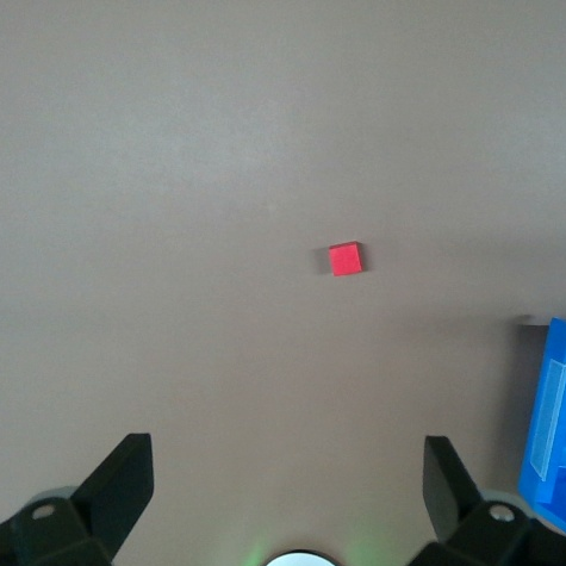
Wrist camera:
1. In this picture, the red cube located at x=344, y=259 is left of the gripper or right?
[A] left
[B] right
[B] right
2. tcp to the red cube located at x=344, y=259 along the approach axis, how far
[A] 7.9 inches
[B] 16.9 inches
[C] 36.2 inches
[D] 77.4 inches
[B] 16.9 inches
3. Up or down, in the image from the gripper's camera, to point the fingers at the red cube located at x=344, y=259?
[A] up
[B] down
[A] up
